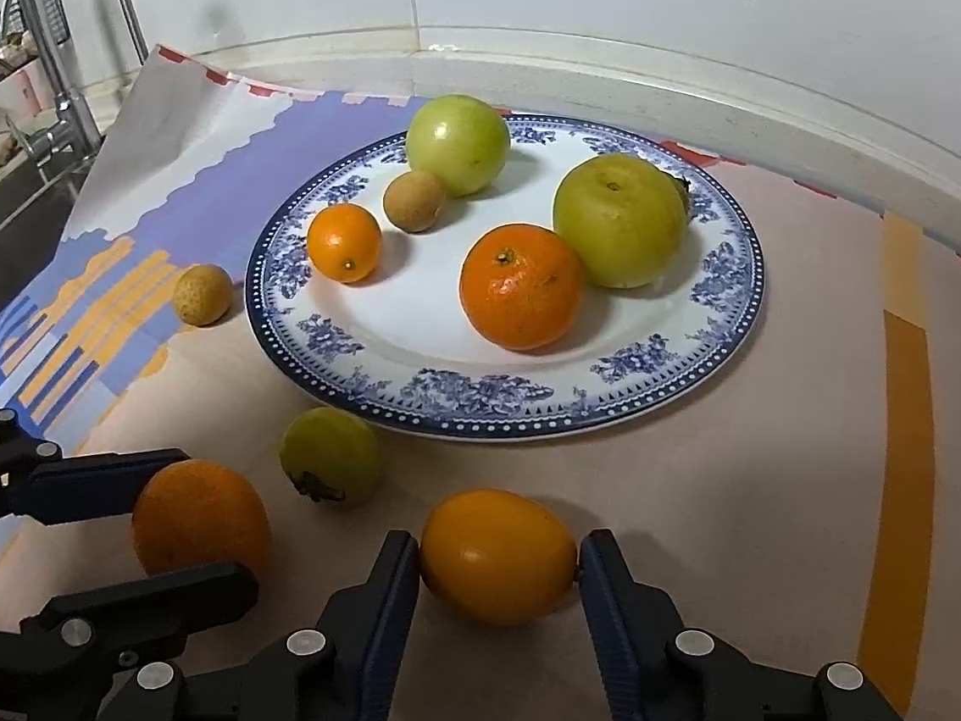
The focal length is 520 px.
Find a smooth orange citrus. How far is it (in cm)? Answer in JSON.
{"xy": [498, 554], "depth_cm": 11.0}
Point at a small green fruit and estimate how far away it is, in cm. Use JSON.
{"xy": [331, 457], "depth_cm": 13.3}
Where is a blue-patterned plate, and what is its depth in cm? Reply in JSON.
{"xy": [730, 321], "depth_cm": 16.9}
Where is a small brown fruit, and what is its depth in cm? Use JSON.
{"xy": [202, 293], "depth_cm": 19.0}
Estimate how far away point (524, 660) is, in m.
0.120
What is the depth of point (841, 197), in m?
0.224
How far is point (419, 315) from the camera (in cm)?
19.2
